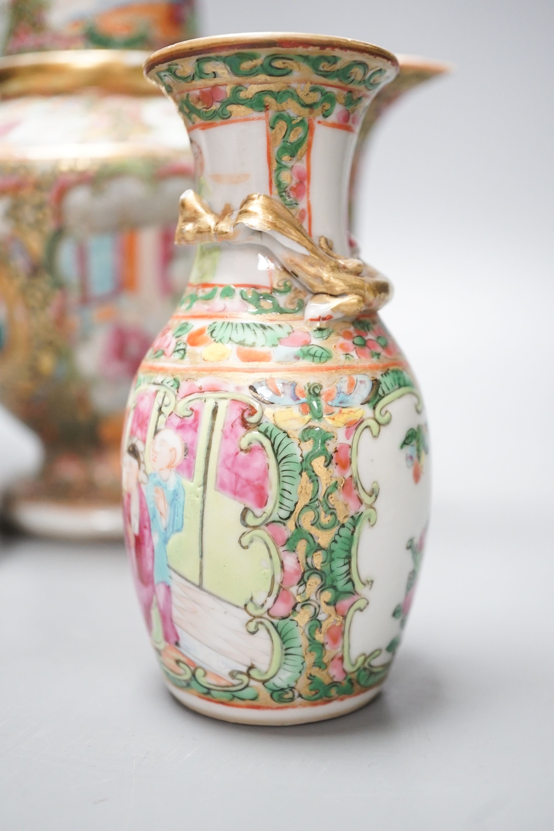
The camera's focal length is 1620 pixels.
Exceeds 3 centimetres in width: the small porcelain vase at (277, 399)? True or false?
True.
Tell me how long the small porcelain vase at (277, 399) is, end to end. No need to be exact. Spell it out.
Fourteen centimetres.
The vase foot rim at (273, 713) — how long is it? No need to be exact. Spell it out.
Four centimetres.
What's the end-to-end length of the flared vase rim at (266, 44)? No need to be exact. Spell it out.
Five centimetres.
Between the vase foot rim at (273, 713) and the flared vase rim at (266, 44), how far is it? No need to be exact. Spell it out.
Fourteen centimetres.
What's the depth of the vase foot rim at (273, 713) in this frame? No need to be exact. Spell it out.
Thirty-four centimetres.
